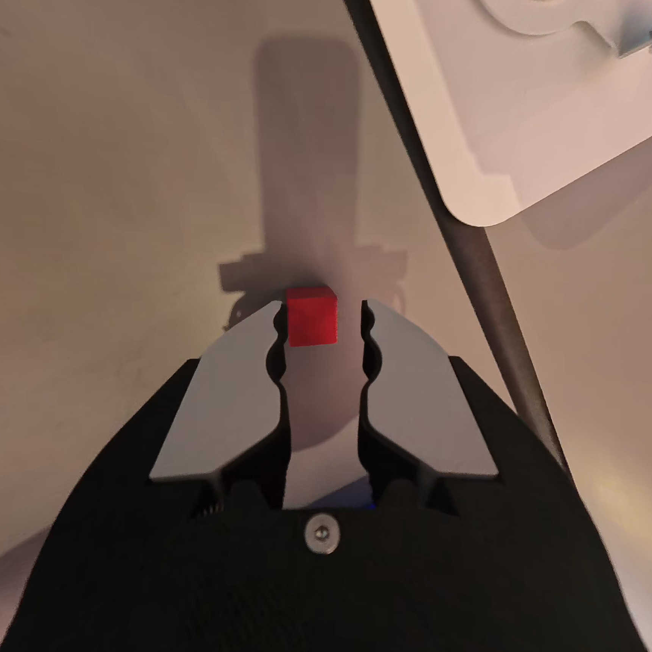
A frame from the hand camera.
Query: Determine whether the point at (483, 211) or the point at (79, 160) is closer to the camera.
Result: the point at (79, 160)
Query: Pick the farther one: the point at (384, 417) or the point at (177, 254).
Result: the point at (177, 254)
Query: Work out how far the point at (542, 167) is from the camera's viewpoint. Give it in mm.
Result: roughly 165 millimetres
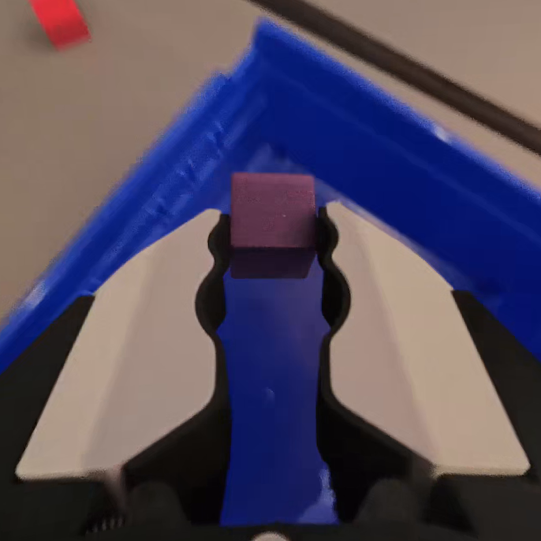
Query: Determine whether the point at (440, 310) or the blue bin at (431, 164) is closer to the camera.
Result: the point at (440, 310)
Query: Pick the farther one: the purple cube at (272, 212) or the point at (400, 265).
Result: the purple cube at (272, 212)
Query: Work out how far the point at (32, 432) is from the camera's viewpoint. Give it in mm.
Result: roughly 71 millimetres
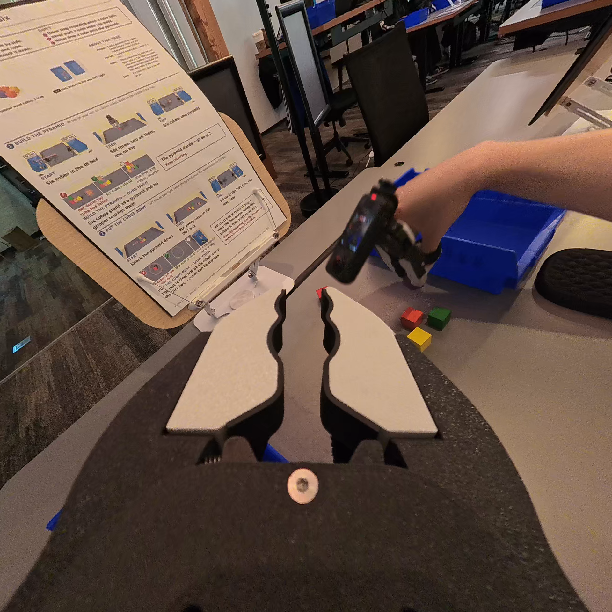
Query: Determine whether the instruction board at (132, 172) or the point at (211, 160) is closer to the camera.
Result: the instruction board at (132, 172)
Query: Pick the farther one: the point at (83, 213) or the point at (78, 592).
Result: the point at (83, 213)
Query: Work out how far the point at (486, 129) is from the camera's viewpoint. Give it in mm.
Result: roughly 895 millimetres
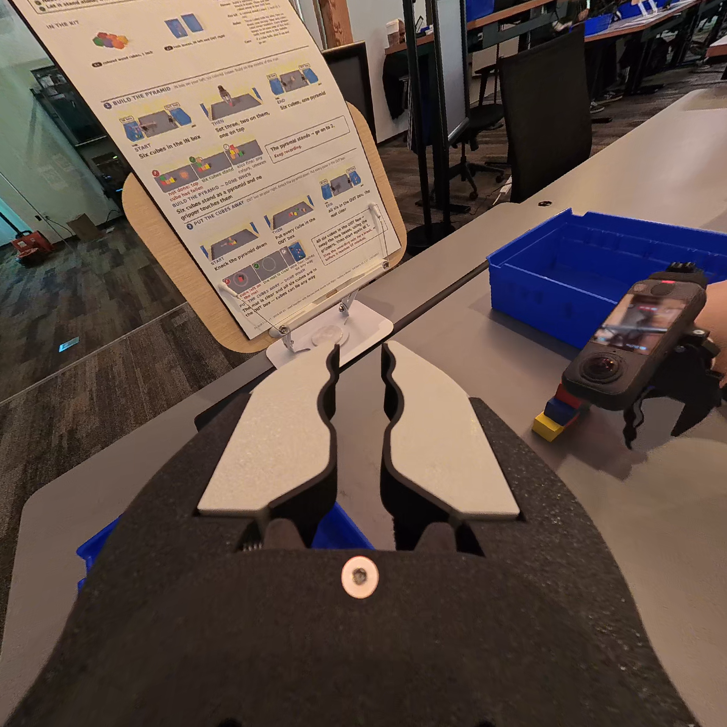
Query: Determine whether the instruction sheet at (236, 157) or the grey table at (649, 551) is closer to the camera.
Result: the grey table
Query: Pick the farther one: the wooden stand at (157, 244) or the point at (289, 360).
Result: the point at (289, 360)
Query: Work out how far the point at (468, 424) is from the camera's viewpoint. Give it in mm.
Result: roughly 85 millimetres
